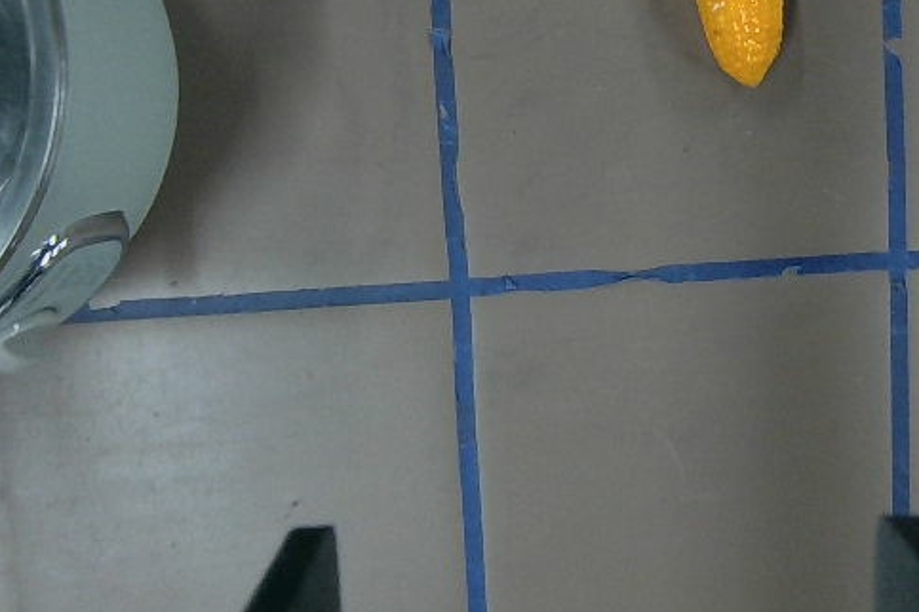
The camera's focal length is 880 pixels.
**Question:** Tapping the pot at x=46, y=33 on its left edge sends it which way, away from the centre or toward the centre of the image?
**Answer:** toward the centre

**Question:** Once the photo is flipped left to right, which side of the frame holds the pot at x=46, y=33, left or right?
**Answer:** right

